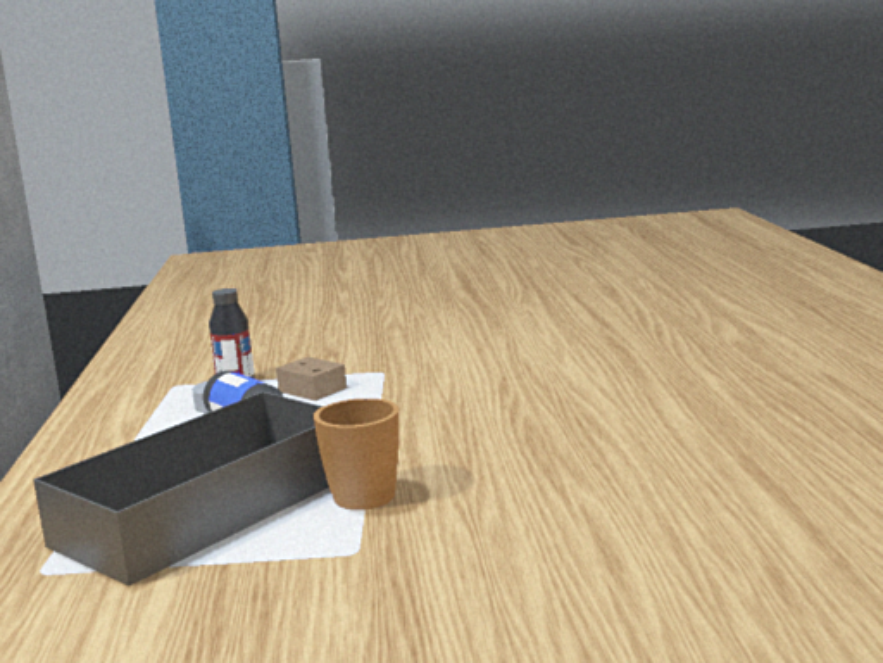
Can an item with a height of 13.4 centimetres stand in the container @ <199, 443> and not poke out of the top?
No.

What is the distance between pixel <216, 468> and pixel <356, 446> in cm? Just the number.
19.8

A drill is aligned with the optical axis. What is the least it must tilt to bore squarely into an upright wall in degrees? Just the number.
16

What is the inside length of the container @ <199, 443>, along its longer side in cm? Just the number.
25.1

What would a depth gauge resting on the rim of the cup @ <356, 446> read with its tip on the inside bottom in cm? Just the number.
7.8

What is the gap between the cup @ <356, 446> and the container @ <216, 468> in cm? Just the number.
0.7

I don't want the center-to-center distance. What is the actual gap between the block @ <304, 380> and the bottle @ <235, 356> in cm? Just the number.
4.3

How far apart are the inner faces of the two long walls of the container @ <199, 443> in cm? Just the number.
12.0

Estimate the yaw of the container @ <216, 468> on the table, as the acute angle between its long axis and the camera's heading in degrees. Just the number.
41

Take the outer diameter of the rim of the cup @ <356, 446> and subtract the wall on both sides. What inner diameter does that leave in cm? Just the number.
6.7

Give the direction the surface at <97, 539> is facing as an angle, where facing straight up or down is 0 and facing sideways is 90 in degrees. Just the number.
90

